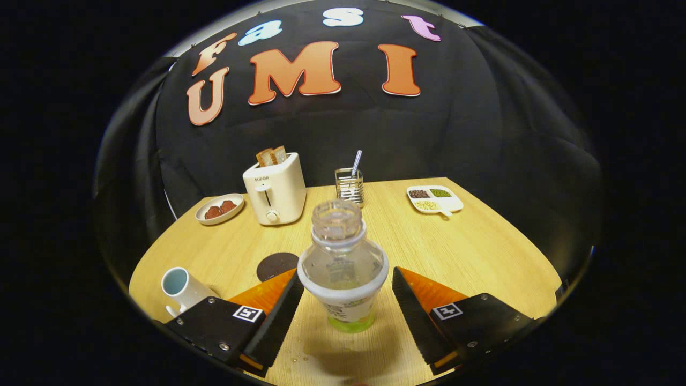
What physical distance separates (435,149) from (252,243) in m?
0.681

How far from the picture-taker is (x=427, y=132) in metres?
0.550

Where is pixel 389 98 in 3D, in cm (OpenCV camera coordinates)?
(14.0, -39.7, 49.2)

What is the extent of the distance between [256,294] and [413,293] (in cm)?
10.4

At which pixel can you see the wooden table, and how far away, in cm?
[472,246], 26.8 cm

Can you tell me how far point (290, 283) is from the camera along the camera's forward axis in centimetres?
11.2

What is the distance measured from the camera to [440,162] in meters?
0.609

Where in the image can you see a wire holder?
(350, 186)

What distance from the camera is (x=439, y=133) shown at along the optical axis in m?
0.551

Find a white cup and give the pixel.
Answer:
[181, 289]

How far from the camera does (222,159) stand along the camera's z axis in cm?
61.2

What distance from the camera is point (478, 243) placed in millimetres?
273

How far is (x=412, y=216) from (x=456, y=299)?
0.340m

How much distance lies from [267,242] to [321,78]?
58.9 centimetres

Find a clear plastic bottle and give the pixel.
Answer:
[343,262]

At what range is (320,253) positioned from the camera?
10.0 centimetres

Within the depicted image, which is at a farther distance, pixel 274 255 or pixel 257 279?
pixel 274 255

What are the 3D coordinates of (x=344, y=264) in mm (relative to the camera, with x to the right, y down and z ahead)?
(-2, 43, 97)

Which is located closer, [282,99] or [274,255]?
[274,255]

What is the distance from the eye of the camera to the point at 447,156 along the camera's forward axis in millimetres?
594

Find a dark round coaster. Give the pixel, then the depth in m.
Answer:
(275, 266), 0.269 m

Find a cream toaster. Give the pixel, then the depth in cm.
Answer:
[274,188], 36.2 cm
